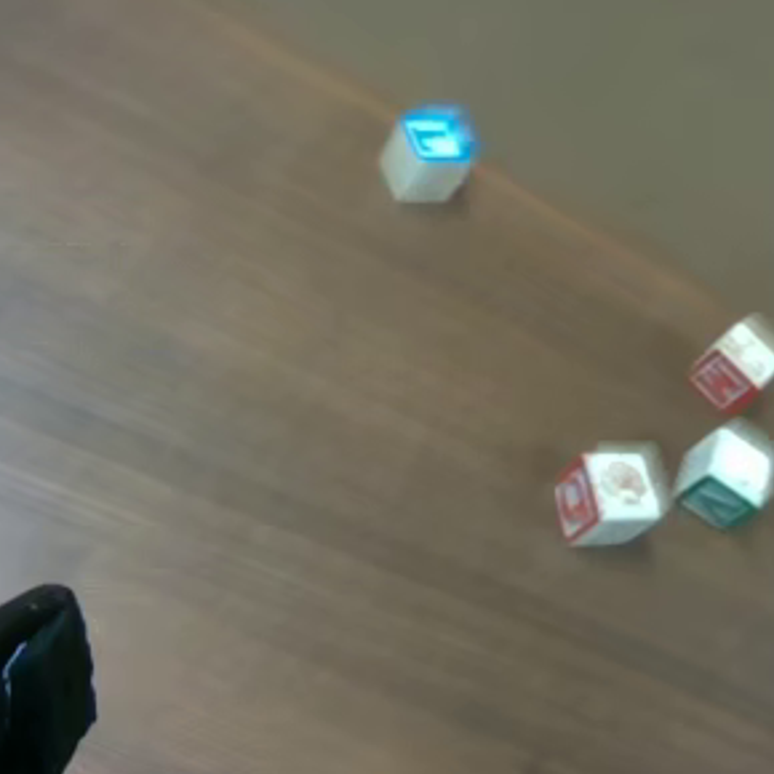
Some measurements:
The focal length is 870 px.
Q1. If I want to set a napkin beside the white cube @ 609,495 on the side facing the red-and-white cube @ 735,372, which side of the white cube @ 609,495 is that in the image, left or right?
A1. Right

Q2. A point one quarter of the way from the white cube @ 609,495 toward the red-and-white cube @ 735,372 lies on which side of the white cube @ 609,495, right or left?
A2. Right

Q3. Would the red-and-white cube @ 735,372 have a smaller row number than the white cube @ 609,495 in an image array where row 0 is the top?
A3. Yes

